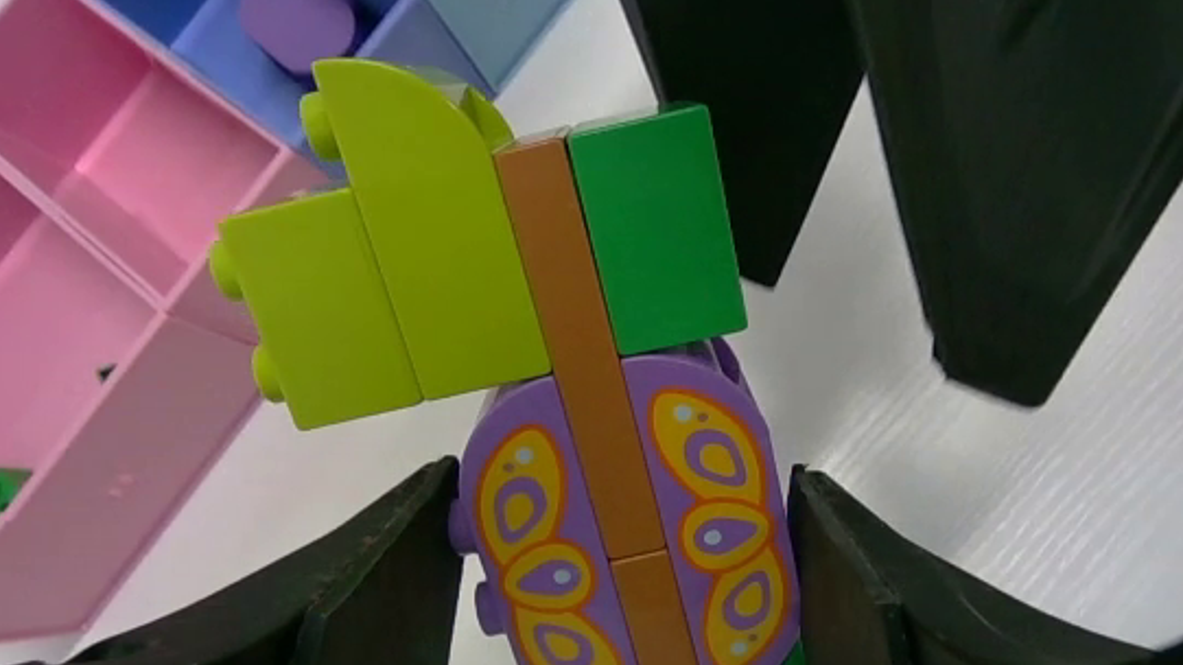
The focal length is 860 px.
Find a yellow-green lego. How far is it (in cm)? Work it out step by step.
Position in the image: (294, 259)
Edges: (273, 207), (347, 418)
Span in the image = √((347 − 273)² + (418 − 207)²) = 224 px
Physical span ≈ 3.0 cm
Depth = focal length × physical span / span in the image = 860 × 3.0 / 224 = 11.5 cm
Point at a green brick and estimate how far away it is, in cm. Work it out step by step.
Position in the image: (648, 178)
Edges: (636, 118), (683, 343)
Span in the image = √((683 − 636)² + (343 − 118)²) = 230 px
Physical span ≈ 3.1 cm
Depth = focal length × physical span / span in the image = 860 × 3.1 / 230 = 11.6 cm
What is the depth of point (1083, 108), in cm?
7.9
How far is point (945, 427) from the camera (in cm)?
31.6
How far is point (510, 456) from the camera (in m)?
0.124
